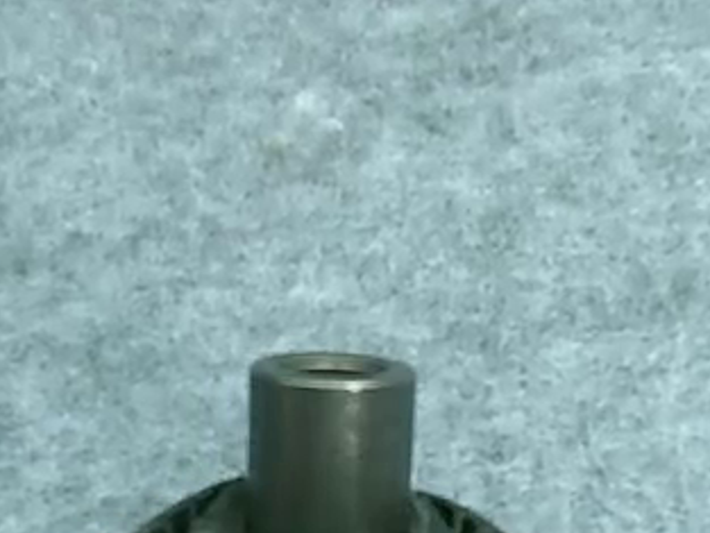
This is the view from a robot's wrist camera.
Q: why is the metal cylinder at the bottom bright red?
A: it's not red, it's dark grey
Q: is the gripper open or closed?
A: can't tell, no fingers visible
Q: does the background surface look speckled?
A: yes, it has a mottled, speckled look.
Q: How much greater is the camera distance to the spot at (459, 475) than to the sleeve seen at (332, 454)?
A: 4.9 centimeters
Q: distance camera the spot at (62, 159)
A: 16.3 centimeters
